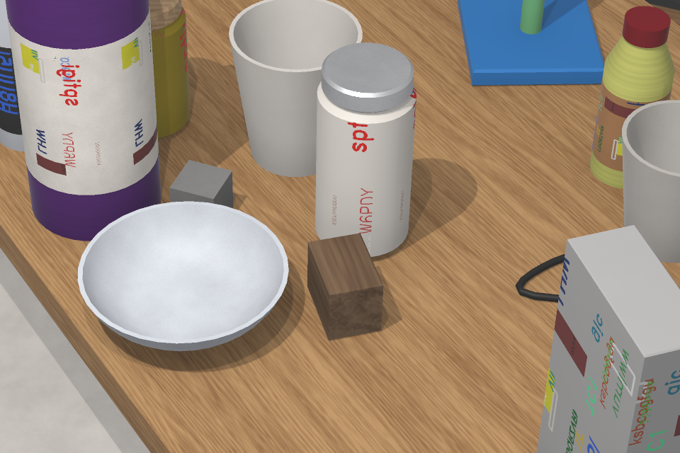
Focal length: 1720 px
**Camera-to-jar at (365, 145) range?**
~41.9 inches.

**What's the camera's distance to the cup at (285, 91)?**
~44.7 inches.

**Need depth of point (326, 284) from the camera.**
~41.6 inches.

**What's the distance to the bowl at (183, 274) from the camera position?**
~43.8 inches.

**camera to the bottle at (630, 85) distance pls**
~44.8 inches.

